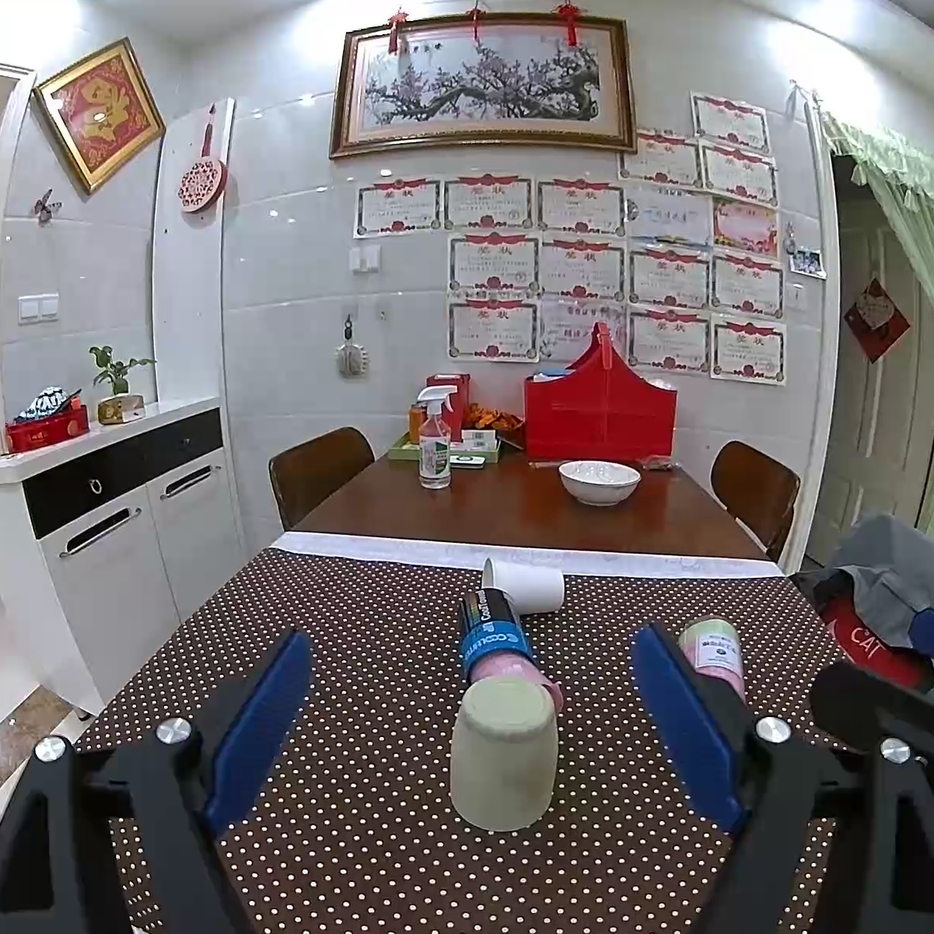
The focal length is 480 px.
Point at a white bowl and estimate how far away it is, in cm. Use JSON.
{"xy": [602, 484], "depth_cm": 89.5}
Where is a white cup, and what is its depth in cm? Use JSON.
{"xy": [502, 765], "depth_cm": 27.1}
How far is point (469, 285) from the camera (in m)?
1.36
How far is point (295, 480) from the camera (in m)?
1.01
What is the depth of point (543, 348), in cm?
139.8
